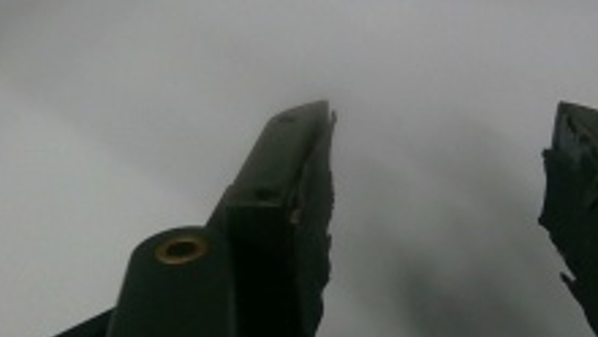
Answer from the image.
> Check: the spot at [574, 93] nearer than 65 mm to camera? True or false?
False
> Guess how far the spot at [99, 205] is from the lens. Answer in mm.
159 mm
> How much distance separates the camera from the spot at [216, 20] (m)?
0.182 m
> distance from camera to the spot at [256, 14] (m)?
0.181 m
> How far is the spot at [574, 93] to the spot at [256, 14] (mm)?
97 mm
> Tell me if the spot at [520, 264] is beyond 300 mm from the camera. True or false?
False
